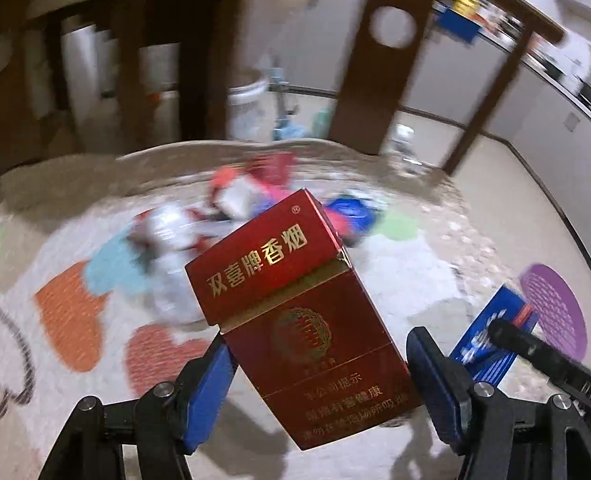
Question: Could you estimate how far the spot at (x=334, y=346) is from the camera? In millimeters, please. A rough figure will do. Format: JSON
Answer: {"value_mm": 93}

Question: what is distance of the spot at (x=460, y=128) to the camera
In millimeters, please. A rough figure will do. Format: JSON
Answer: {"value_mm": 1730}

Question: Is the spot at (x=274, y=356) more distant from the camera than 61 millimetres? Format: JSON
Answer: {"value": true}

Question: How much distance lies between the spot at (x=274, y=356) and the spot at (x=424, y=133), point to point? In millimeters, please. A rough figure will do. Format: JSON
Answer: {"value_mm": 1738}

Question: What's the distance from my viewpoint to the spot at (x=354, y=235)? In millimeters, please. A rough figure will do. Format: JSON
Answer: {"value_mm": 306}

